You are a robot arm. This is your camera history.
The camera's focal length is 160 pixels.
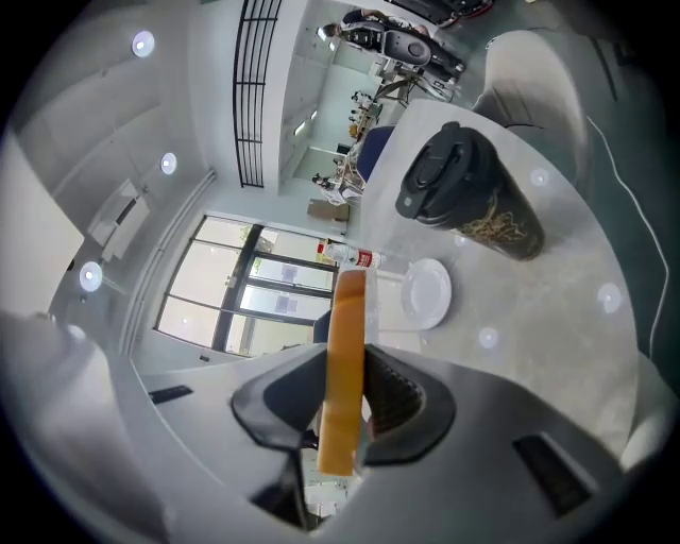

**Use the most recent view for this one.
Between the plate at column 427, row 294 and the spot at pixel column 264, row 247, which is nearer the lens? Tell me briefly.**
The plate at column 427, row 294, I think.

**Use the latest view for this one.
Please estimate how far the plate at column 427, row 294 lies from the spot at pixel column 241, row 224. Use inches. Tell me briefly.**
The distance is about 202.7 inches.

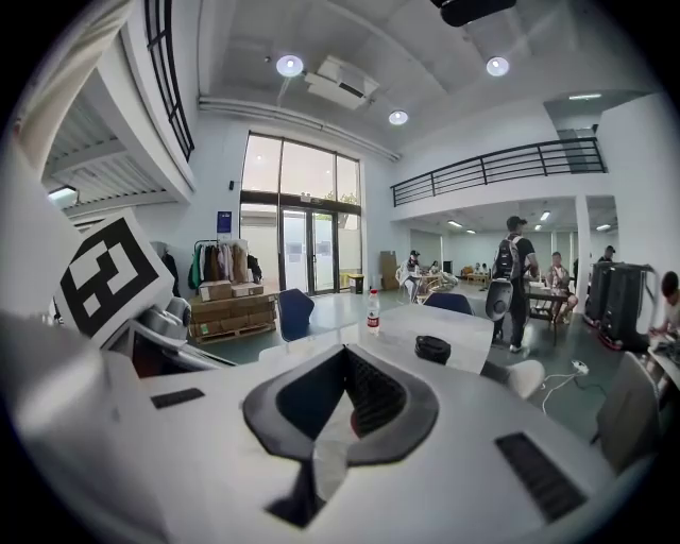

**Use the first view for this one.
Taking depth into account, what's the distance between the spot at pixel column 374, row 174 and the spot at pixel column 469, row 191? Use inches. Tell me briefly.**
approx 34.0 inches

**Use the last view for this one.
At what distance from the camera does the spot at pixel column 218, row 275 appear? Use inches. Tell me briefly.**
103.4 inches from the camera.

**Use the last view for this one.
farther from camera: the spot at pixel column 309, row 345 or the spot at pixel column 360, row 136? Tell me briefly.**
The spot at pixel column 360, row 136, it's more distant.

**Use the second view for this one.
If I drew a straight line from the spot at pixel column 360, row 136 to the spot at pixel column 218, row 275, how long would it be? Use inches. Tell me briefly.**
About 201.6 inches.

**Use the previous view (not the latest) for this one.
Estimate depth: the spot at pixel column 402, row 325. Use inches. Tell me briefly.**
Around 14.8 inches.

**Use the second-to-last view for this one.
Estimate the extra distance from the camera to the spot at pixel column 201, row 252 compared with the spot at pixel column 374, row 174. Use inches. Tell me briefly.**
Looks like 105.0 inches.

